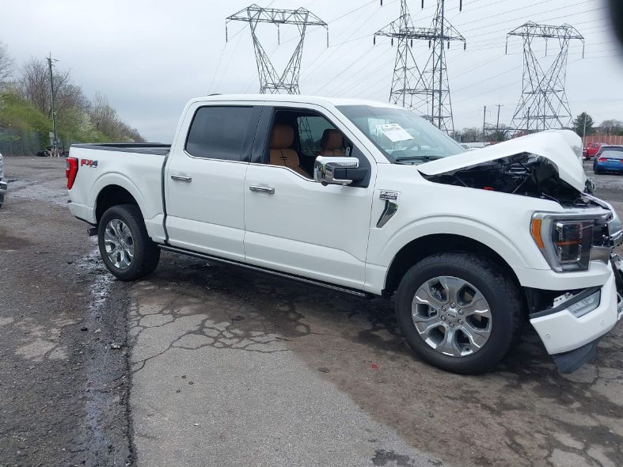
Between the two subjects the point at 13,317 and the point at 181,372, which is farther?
the point at 13,317

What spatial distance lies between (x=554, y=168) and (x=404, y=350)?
1.79 meters

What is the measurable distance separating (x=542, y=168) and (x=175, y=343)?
3.10 m

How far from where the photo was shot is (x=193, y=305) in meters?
5.41

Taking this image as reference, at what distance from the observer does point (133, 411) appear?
11.1ft

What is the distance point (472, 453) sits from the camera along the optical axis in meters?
2.99

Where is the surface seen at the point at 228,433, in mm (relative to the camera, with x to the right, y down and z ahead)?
(-479, 1151, 3154)

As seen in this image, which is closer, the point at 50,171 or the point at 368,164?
the point at 368,164

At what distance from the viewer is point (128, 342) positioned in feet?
14.6

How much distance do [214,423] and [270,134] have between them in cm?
271

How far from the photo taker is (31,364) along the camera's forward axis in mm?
4027

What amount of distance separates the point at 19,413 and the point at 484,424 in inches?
111

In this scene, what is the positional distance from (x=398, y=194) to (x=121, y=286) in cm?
351

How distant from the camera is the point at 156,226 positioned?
5.72 meters

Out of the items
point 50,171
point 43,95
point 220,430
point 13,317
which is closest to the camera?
point 220,430

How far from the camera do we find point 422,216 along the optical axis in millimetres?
3956

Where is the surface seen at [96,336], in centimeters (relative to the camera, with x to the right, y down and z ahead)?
(-181, 86, 461)

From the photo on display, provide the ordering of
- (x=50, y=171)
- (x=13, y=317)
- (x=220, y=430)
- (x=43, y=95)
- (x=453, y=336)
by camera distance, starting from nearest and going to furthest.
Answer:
(x=220, y=430) < (x=453, y=336) < (x=13, y=317) < (x=50, y=171) < (x=43, y=95)

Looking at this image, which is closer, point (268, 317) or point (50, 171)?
point (268, 317)

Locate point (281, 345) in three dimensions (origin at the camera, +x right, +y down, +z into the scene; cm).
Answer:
(-25, 91, 446)

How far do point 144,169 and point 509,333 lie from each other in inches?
157

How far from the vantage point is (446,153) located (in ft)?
15.9

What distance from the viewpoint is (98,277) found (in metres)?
6.46
